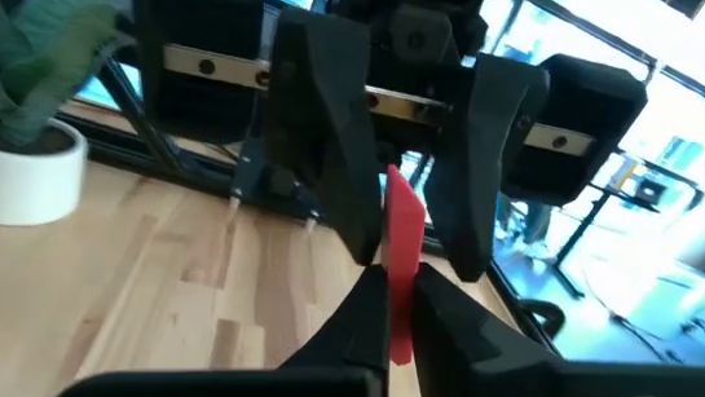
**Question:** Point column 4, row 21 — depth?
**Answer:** 345mm

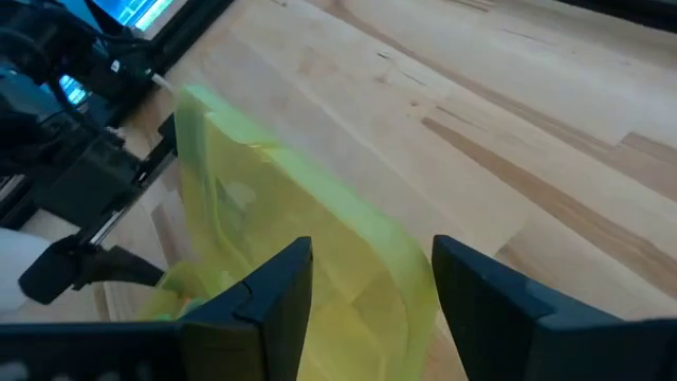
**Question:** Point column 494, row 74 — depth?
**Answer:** 264mm

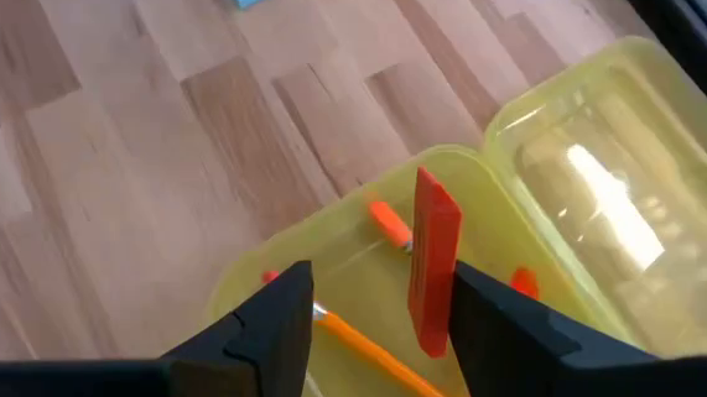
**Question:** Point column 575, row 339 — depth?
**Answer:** 63mm

